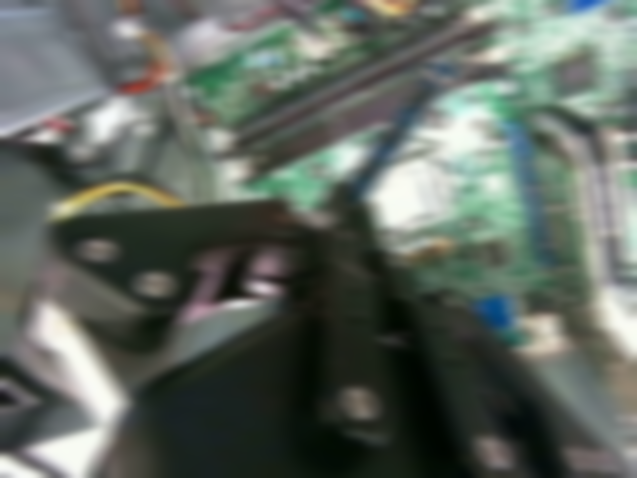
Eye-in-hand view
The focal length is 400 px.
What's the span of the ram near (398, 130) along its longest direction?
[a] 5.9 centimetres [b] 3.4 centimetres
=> [a]
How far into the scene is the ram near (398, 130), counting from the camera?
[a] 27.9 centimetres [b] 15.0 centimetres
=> [b]
